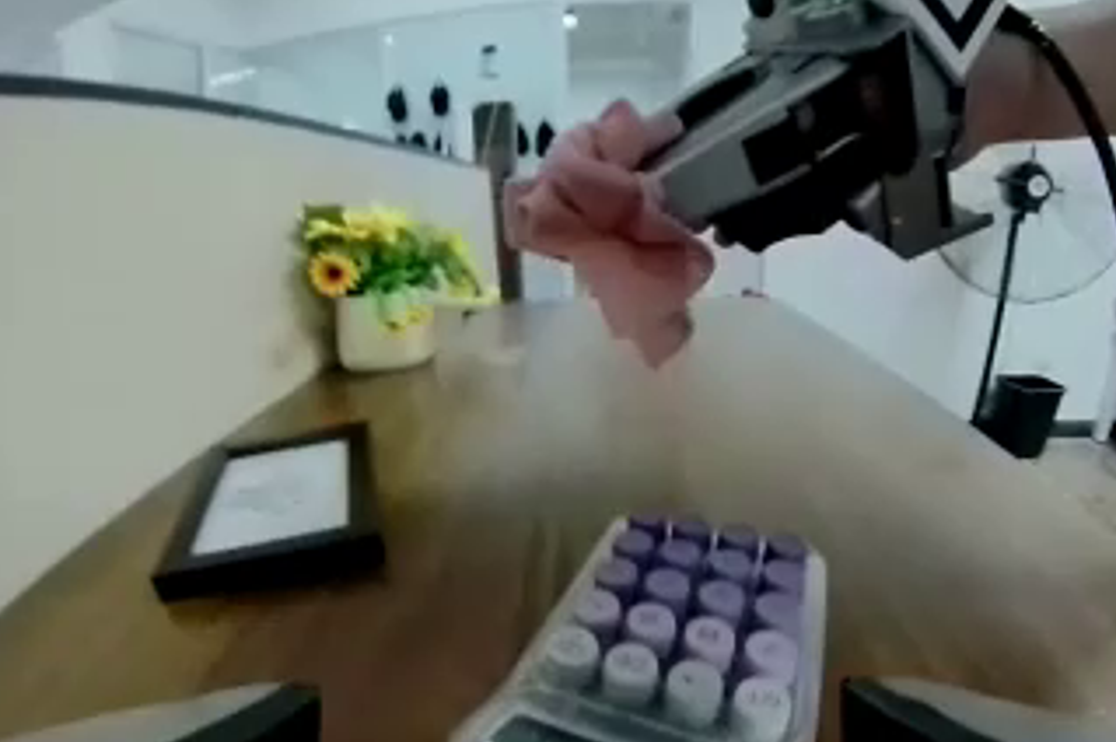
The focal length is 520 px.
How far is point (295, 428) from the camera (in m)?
0.403
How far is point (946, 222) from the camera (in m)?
0.202
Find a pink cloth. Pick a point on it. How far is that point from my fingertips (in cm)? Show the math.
Where the fingertips would meet: pixel (618, 667), depth ≈ 11.0 cm
Pink cloth: pixel (592, 215), depth ≈ 18.0 cm
Forward = object depth - fingertip depth = 18.0 - 11.0 = 7.0 cm
Right of the fingertips ≈ -0.4 cm
Down from the fingertips ≈ -12.9 cm
Total distance = sqrt(forward^2 + right^2 + down^2) = sqrt(7.0^2 + (-0.4)^2 + (-12.9)^2) = 14.7 cm
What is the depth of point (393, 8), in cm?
299.3
